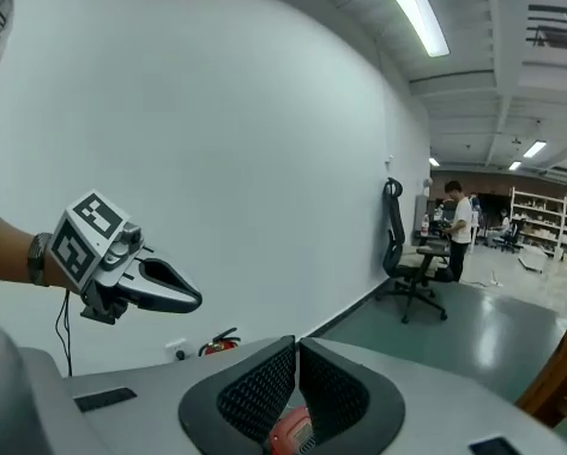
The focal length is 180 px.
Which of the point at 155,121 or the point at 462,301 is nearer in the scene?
the point at 155,121

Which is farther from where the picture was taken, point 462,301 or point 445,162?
point 445,162

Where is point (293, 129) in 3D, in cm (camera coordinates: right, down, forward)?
(4.1, -47.9, 83.5)

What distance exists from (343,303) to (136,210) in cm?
140.7

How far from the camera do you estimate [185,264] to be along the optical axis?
2.042 feet

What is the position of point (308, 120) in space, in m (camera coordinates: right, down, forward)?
(0.123, -0.562, 0.884)

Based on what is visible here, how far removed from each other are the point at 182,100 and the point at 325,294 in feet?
4.16

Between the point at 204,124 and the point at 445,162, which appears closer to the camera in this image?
the point at 204,124

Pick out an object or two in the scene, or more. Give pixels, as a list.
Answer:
- canister (289, 438)

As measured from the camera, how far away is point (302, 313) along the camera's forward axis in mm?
1040

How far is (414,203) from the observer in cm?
208.2

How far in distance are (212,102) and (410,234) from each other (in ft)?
8.50

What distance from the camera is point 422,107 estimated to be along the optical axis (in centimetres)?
212.6

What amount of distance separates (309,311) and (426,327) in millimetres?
1018

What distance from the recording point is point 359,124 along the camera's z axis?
114.0 cm

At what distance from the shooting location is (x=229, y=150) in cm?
67.7

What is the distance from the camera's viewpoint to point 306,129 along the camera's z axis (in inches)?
34.68

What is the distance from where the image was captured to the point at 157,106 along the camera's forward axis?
499 mm
